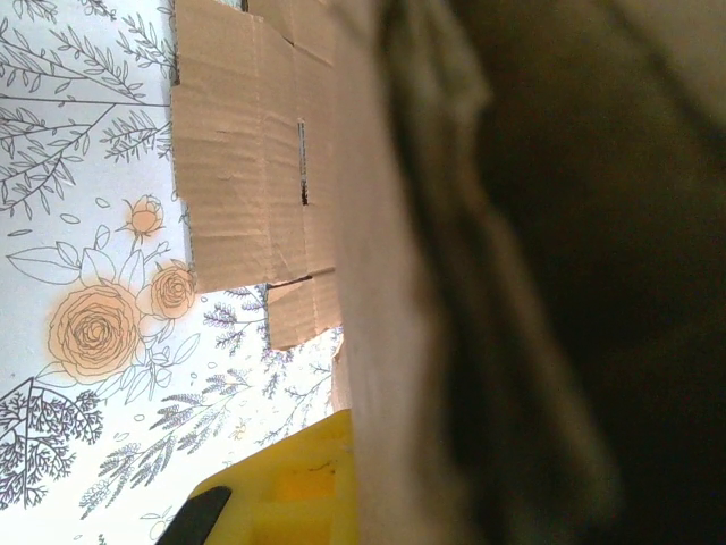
Depth-wise, the spot at pixel (237,137) exceeds the spot at pixel (36,124) by 0.093 m.
The spot at pixel (127,403) has a depth from the camera of 0.198 m.
Measured from the camera, the spot at pixel (269,290) is 0.287 m away.
